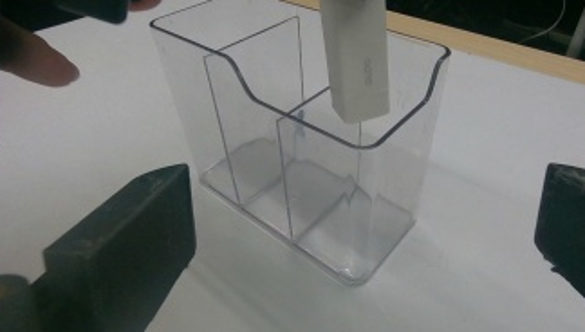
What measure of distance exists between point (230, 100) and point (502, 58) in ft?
1.10

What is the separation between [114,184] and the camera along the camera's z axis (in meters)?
0.26

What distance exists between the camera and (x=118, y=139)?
0.29 m

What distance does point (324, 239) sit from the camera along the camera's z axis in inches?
7.11

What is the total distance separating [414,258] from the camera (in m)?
0.20

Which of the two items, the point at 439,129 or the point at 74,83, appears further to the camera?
the point at 74,83

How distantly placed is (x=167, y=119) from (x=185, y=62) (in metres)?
0.14

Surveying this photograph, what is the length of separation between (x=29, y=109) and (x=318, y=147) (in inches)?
11.74

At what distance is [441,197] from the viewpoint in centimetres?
22.5

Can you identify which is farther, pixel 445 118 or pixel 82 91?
pixel 82 91

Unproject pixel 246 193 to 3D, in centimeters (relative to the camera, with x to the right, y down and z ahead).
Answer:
(-2.4, 1.5, 21.1)

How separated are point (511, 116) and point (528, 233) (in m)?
0.11

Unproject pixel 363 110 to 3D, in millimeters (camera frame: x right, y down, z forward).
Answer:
(28, -22, 152)

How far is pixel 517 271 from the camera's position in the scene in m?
0.18

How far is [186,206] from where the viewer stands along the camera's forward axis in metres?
0.09

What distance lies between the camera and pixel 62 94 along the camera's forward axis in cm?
35.2

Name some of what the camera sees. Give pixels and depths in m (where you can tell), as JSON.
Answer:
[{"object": "tube", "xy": [354, 40], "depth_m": 0.136}, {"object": "clear plastic divided holder", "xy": [298, 157]}]

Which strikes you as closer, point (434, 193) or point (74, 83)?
point (434, 193)
